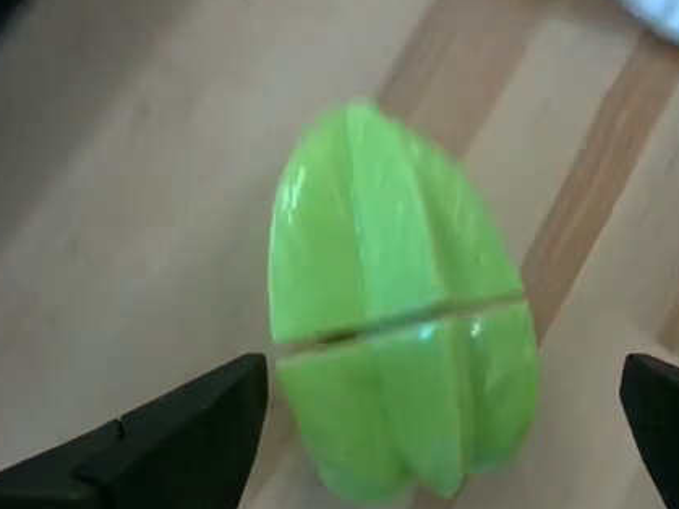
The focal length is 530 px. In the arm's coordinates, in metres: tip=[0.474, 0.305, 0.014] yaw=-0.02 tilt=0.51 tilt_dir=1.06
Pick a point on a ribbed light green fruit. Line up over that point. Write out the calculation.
Ribbed light green fruit: at (396, 279)
Spot straight below the gripper: (457, 381)
Gap right in the picture ≈ -0.015 m
Gap up in the picture ≈ 0.020 m
Picture right, in the arm's axes = (cos(yaw), sin(yaw)) = (cos(-0.02), sin(-0.02)) = (1.000, -0.020)
Picture up, in the arm's axes = (-sin(yaw), cos(yaw)) = (0.020, 1.000)
Move = gap right · picture right + gap up · picture up = -0.015 · (1.000, -0.020) + 0.020 · (0.020, 1.000) = (-0.015, 0.020) m
Target = tip + move = (0.474, 0.305) + (-0.015, 0.020) = (0.459, 0.325) m
Distance to move = √((-0.015)² + 0.020²) = 0.025 m
Already lined up (within 0.02 m)? 0.025 ≥ 0.02, so no
